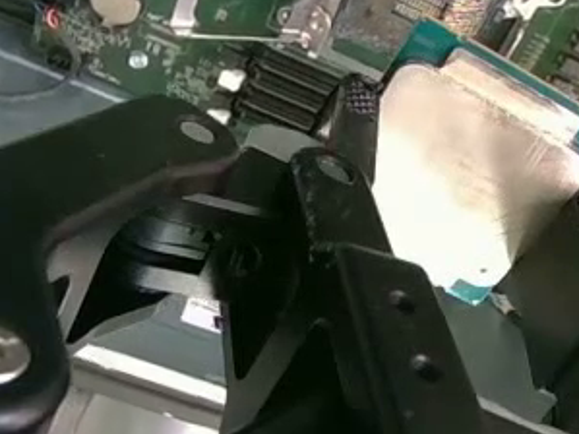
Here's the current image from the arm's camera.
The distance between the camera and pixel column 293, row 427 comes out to 3 in.
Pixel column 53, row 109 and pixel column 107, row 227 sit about 10 in from each other.
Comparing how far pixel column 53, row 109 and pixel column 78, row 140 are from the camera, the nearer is pixel column 78, row 140.
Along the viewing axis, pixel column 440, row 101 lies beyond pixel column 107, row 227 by 2 in.
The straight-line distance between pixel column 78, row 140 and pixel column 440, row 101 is 3 in.
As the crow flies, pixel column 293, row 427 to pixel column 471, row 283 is 3 in.
